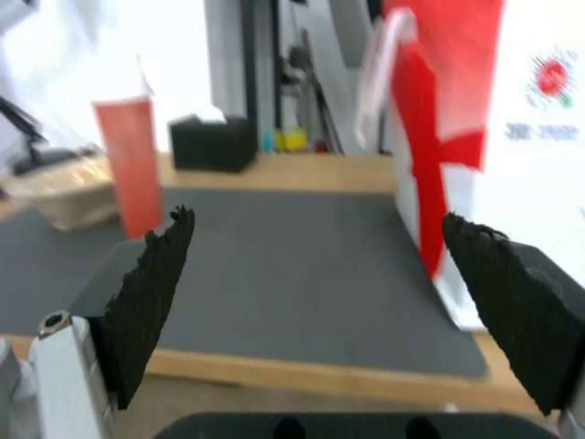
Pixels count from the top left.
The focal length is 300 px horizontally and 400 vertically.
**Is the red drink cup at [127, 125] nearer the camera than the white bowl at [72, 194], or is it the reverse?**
The red drink cup is closest.

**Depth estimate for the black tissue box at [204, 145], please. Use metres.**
That's 0.764 metres.

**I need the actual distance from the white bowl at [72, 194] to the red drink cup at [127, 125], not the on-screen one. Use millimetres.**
I'd say 160 millimetres.

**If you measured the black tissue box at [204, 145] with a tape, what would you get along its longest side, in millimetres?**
227 millimetres end to end.

